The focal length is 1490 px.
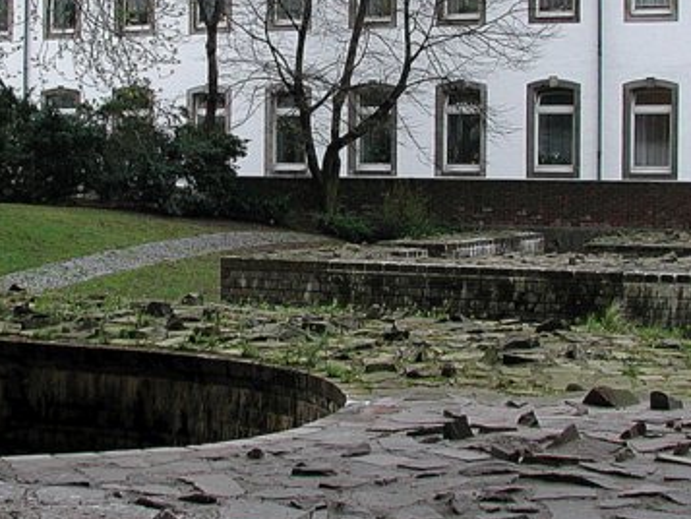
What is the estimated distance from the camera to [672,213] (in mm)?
36910

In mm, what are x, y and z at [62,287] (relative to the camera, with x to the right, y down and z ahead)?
(-4743, 469, 24970)

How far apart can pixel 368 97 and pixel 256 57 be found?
327cm

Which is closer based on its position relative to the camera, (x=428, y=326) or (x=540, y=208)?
(x=428, y=326)

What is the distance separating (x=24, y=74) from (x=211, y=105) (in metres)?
7.43

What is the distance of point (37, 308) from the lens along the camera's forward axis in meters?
15.8

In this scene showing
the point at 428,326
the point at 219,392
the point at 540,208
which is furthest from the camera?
the point at 540,208

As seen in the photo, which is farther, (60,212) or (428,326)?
(60,212)

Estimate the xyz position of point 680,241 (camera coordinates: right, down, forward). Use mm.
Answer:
(5636, -313, 25162)

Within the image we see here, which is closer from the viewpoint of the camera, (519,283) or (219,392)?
(219,392)

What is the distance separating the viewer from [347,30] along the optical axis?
3947 centimetres

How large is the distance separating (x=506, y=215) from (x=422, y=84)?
425 centimetres

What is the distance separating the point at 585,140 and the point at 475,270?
21530mm

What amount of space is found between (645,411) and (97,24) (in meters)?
18.2

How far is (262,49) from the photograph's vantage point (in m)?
40.3

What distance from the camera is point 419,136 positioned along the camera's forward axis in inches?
1561

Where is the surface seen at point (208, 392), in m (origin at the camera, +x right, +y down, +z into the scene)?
(-1.14, 1.09, 12.34)

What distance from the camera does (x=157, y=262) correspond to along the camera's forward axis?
28240mm

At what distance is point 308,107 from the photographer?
1463 inches

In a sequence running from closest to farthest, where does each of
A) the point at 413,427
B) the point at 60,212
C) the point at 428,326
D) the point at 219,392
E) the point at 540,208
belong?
the point at 413,427 < the point at 219,392 < the point at 428,326 < the point at 60,212 < the point at 540,208

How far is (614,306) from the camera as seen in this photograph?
53.2 feet

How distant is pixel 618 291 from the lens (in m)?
16.5

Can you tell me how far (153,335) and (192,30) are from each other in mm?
28171
